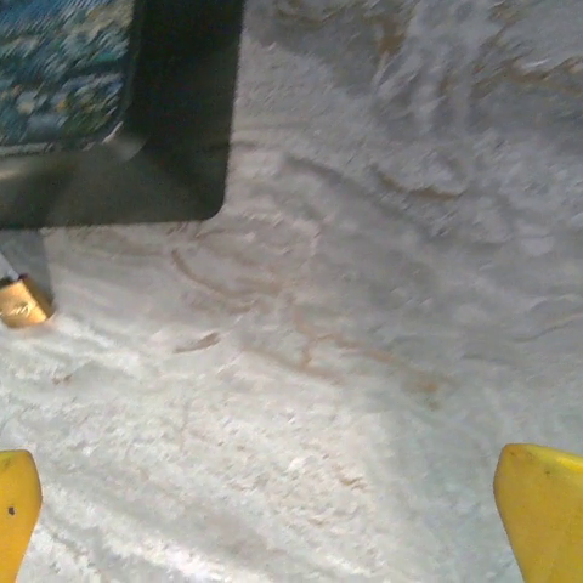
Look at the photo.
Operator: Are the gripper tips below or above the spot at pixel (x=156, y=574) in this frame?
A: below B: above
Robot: B
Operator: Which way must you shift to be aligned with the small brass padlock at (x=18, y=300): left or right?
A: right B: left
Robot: B
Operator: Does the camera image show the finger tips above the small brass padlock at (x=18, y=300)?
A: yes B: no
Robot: B
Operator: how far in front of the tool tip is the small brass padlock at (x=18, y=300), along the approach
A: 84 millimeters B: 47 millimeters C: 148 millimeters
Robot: C
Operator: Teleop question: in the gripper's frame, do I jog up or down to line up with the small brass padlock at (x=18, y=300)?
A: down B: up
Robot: A
